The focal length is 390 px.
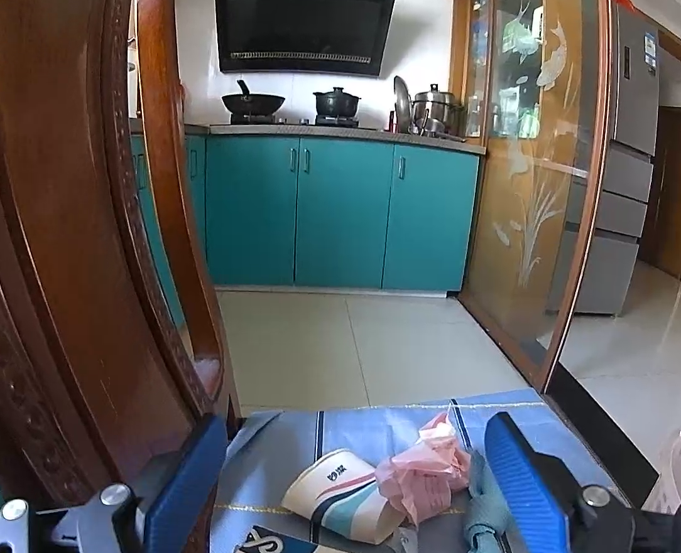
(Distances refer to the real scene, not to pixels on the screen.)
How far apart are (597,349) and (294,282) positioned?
151.2 cm

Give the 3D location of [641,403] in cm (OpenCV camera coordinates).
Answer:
(118.4, 46.5, 111.2)

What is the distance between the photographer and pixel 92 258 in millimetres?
157

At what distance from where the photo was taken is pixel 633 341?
5.331ft

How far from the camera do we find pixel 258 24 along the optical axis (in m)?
1.69

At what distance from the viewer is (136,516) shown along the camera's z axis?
59 millimetres

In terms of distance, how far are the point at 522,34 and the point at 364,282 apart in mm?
1401

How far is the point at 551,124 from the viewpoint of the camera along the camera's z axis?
117.4cm

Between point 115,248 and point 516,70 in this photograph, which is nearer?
point 115,248

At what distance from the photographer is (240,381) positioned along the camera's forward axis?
116.9cm

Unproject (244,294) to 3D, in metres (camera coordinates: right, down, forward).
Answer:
(-0.465, 0.080, 1.825)

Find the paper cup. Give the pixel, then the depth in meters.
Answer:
(338,503), 0.265 meters

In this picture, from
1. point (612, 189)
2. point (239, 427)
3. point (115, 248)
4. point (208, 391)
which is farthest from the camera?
point (612, 189)

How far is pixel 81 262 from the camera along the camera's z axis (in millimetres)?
147

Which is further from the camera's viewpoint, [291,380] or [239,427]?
[291,380]

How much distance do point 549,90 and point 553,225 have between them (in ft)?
1.71

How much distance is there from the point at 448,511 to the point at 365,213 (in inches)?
61.32

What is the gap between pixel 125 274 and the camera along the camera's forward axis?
0.638ft
